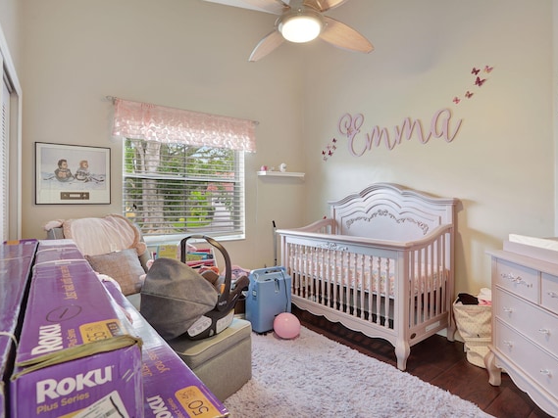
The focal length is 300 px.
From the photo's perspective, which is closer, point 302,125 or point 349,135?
point 349,135

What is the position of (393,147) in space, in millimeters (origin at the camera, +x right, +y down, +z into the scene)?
(1085, -586, 2874)

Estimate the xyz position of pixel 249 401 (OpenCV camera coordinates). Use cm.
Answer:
(-16, 103, 161)

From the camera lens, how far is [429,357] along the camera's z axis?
2.12 meters

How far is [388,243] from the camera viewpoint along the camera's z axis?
199cm

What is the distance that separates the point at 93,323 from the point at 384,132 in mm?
2984

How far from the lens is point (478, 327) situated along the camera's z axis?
2.03 meters

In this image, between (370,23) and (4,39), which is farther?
(370,23)

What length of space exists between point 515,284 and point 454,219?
37.3 inches

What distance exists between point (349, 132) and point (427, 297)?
187cm

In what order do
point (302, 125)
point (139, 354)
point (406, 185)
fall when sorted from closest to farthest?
point (139, 354) < point (406, 185) < point (302, 125)

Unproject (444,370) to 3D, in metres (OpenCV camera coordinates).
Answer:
(1.06, 1.04, 1.95)

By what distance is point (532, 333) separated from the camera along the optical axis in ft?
4.64

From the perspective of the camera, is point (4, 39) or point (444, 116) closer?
point (4, 39)

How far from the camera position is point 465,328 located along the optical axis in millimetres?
2079

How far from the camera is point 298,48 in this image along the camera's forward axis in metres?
3.89

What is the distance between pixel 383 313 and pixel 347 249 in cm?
63

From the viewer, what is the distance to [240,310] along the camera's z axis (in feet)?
8.93

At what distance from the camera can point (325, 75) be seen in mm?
3604

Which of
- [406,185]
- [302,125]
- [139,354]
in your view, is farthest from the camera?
[302,125]

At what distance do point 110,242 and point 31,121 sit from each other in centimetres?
115

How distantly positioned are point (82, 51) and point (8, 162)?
3.89 ft

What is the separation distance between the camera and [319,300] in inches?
105
